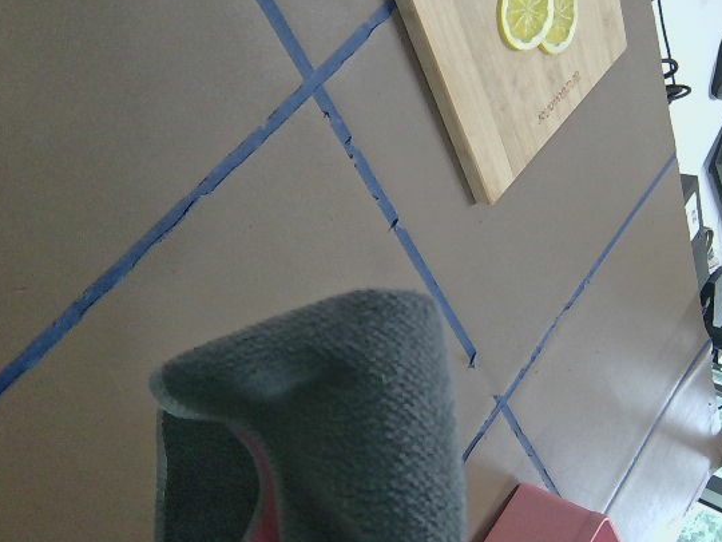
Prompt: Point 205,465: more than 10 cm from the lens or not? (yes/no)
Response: yes

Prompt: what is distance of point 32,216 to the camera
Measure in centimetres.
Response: Around 30.8 cm.

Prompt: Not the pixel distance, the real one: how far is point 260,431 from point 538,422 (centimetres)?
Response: It's about 59.0 cm.

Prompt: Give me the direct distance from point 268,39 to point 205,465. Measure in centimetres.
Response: Just about 25.5 cm.

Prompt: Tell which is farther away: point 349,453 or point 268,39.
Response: It would be point 268,39.

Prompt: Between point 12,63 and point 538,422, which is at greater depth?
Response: Point 538,422, I'd say.

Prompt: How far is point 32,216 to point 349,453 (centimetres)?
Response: About 23.6 cm.

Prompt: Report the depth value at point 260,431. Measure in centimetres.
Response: Roughly 17.0 cm from the viewpoint.

